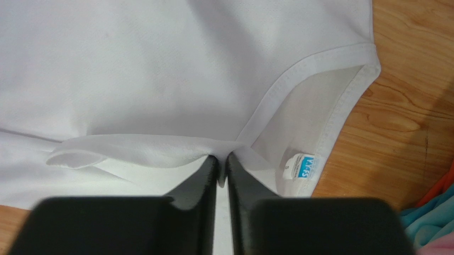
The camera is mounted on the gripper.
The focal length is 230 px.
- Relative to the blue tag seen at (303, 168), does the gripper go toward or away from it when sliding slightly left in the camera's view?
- away from
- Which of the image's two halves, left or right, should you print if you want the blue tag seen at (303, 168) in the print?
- right
